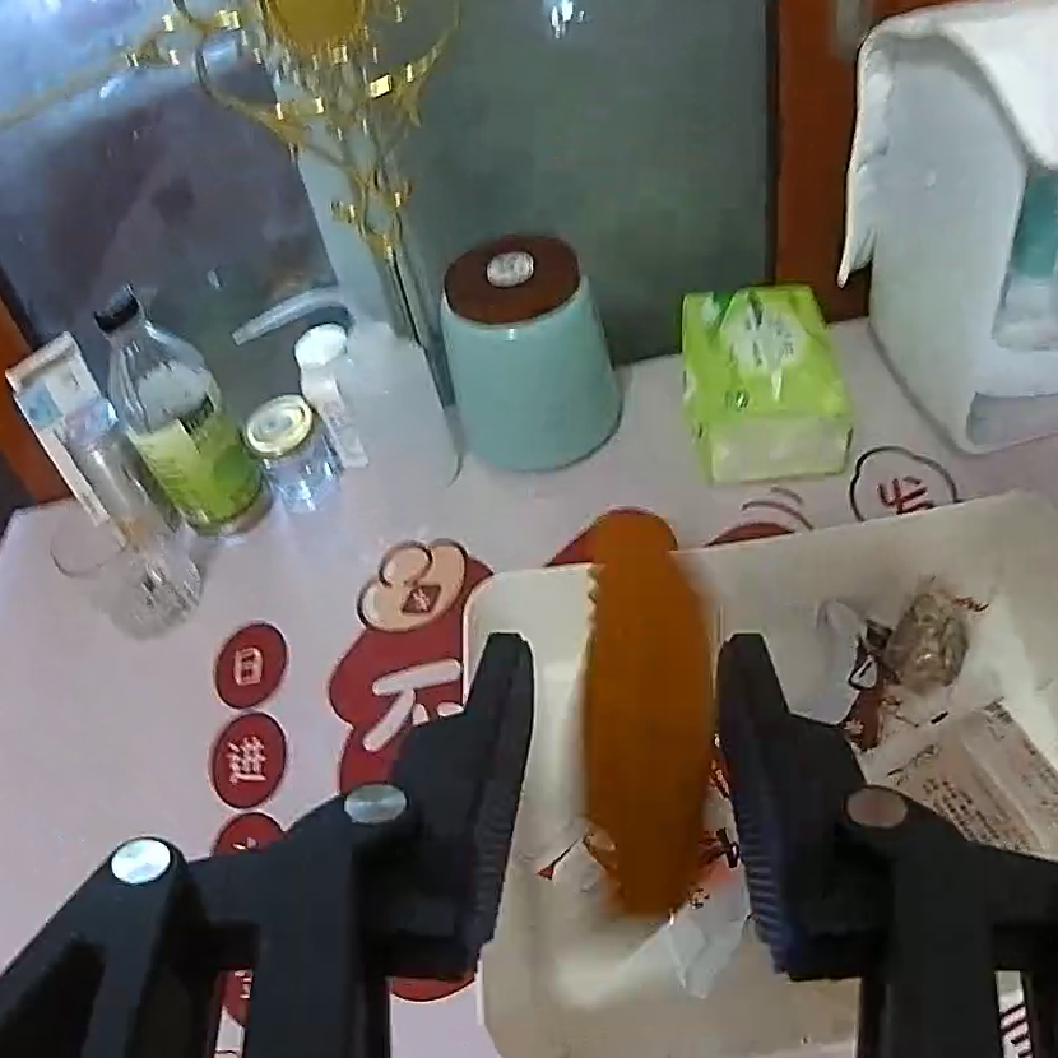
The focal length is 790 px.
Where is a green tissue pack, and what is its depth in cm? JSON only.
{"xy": [761, 383], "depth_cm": 48.4}
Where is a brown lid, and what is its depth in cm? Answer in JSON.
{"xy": [514, 278], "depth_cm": 47.6}
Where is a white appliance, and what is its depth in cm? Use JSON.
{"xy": [996, 111], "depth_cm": 33.8}
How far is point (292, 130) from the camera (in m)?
0.45
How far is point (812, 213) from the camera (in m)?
0.57
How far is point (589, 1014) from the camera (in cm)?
29.7
